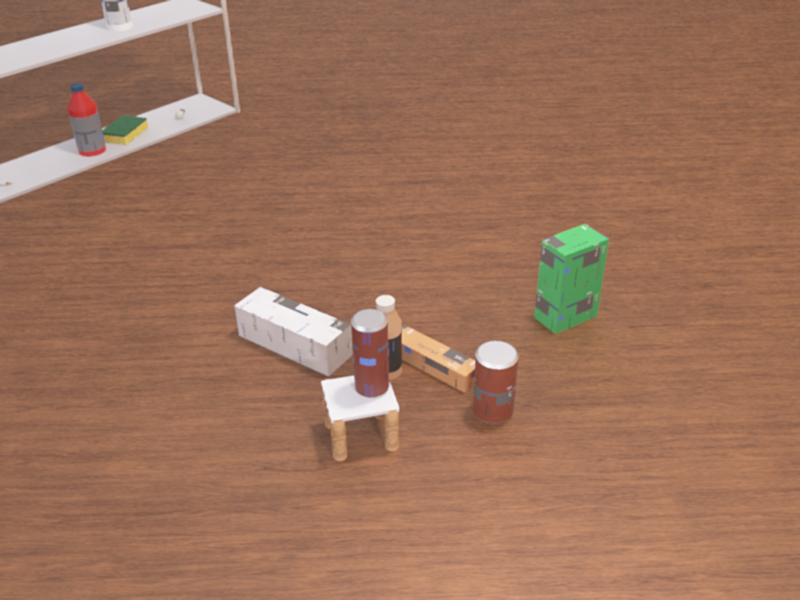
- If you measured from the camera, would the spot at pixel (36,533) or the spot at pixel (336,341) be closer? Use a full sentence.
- In the depth comparison of the spot at pixel (36,533) and the spot at pixel (336,341), the closer one is the spot at pixel (36,533).
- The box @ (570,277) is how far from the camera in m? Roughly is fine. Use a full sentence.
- From where the picture was taken, the box @ (570,277) is about 1.5 m away.
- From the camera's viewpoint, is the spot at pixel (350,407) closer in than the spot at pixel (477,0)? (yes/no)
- Yes.
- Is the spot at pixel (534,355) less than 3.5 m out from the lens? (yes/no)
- Yes.
